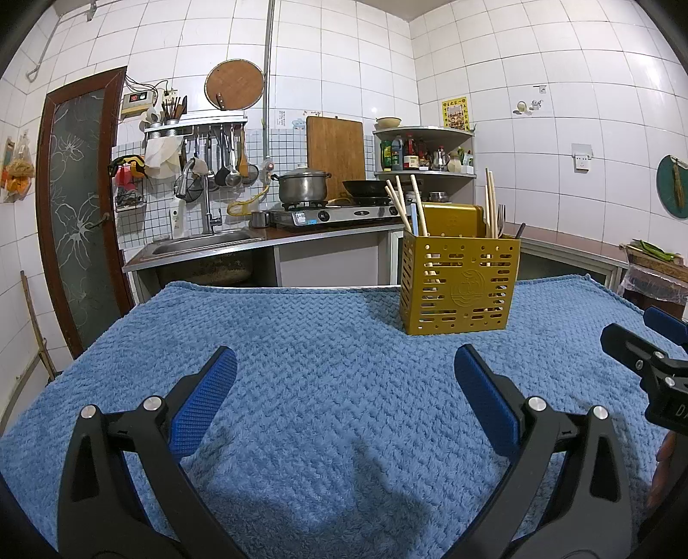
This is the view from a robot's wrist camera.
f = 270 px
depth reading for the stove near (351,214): 124.2 cm.
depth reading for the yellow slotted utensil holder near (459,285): 30.9 cm.
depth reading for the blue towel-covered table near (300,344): 31.6 cm.
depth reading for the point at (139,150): 101.3 cm.
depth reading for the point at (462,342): 30.8 cm.
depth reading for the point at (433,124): 186.7 cm.
